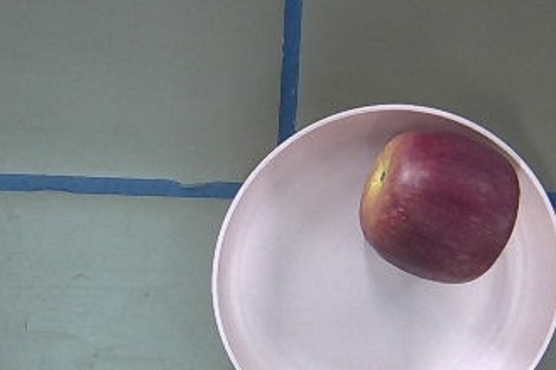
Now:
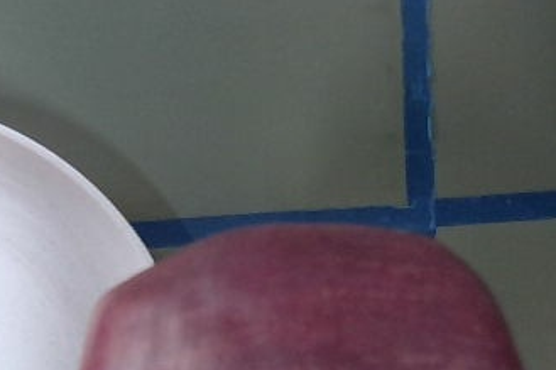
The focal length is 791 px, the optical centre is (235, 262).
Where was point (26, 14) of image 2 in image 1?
[483, 60]
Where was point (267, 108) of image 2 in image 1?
out of view
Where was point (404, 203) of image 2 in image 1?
out of view
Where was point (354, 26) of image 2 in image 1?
out of view
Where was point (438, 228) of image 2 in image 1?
out of view
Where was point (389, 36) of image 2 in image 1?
out of view
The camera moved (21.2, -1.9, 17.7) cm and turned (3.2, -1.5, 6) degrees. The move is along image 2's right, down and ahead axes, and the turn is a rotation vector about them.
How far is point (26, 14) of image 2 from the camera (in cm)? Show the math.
In image 1: (483, 60)
Lens distortion: small
Without the rotation = (483, 60) rotated by (-3.2, 1.5, -6) degrees = (482, 79)
Parallax in x = 482 − 26 = 456 px
Pixels from centre = 482 − 235 = 247 px
Depth = (focal length × move right − pixels from centre × move ahead) ÷ parallax = (791 × 21.2 − 247 × 17.7) ÷ 456 = (16769.2 − 4371.9) ÷ 456 = 12397.3 ÷ 456 = 27.2 cm
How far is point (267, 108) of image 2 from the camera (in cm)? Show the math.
In image 1: out of view, so can't triangulate
Estimated depth ≈ 27.4 cm
